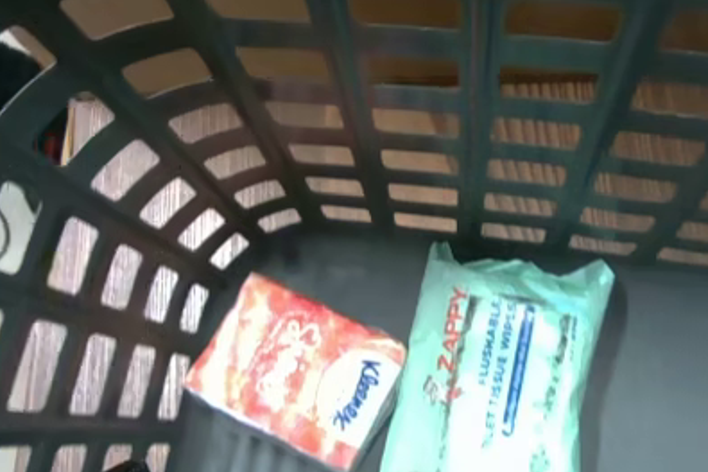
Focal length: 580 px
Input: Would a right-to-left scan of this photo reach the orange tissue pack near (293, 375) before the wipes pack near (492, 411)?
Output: no
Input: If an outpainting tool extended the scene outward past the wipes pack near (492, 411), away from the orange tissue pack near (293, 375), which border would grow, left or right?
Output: right
